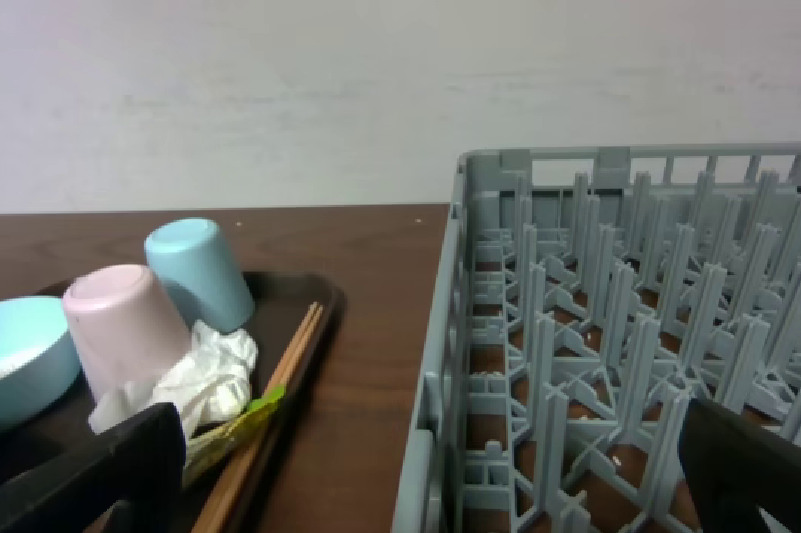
> How far forward of the tool tip is the light-blue bowl @ (14, 328), along the tool axis? Tell me briefly.
9.8 inches along the approach axis.
> Before grasping the light-blue bowl @ (14, 328), does the gripper need to go left? (yes/no)
yes
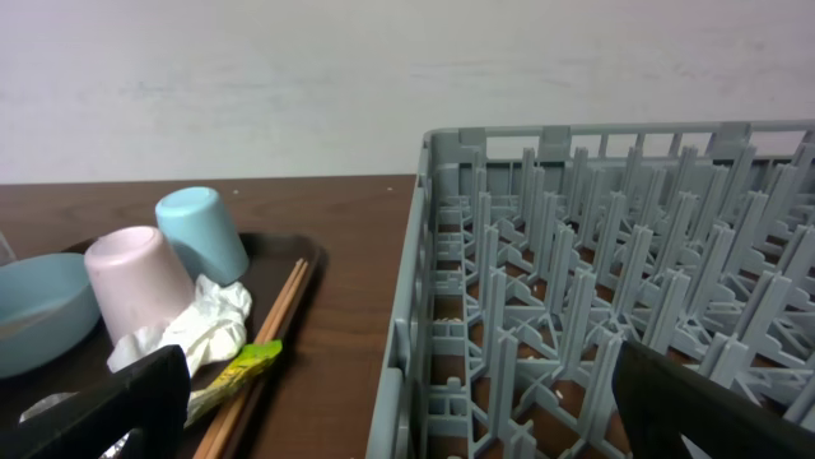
> How far forward of the tool tip is the light-blue cup @ (194, 218), along the tool axis? Tell me briefly.
10.4 inches along the approach axis.
> Before grasping the pale pink cup @ (140, 279), does the gripper need to go left? (yes/no)
yes
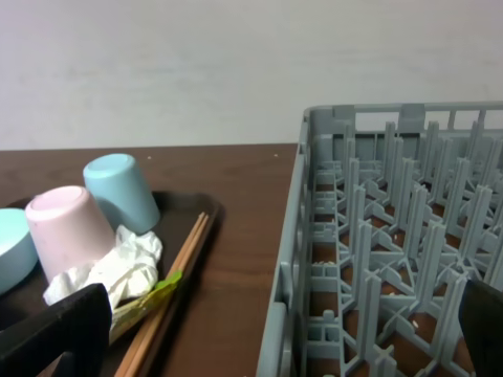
> How far forward of the tool tip is the light-blue cup @ (116, 184), along the tool axis? Tell me briefly.
10.4 inches along the approach axis.
> Before grasping the light-blue cup @ (116, 184), does the gripper need to go left? (yes/no)
yes
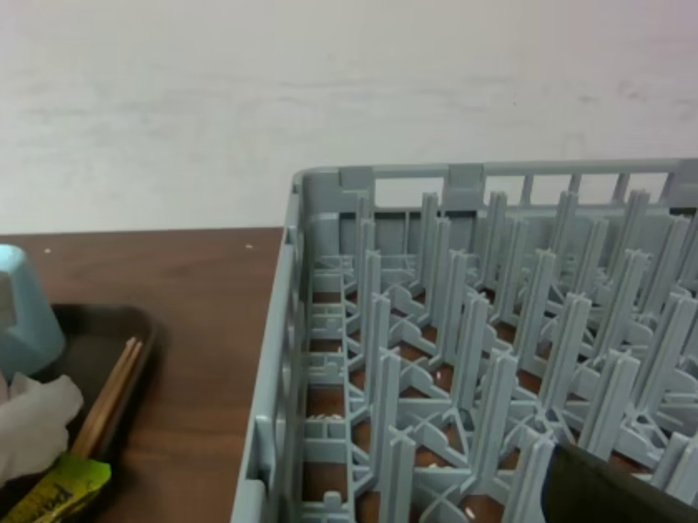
> How far forward of the tool tip is the light-blue cup @ (25, 347), along the tool axis? Tell me briefly.
10.6 inches along the approach axis.
> Before grasping the light-blue cup @ (25, 347), does the gripper need to go left? (yes/no)
yes
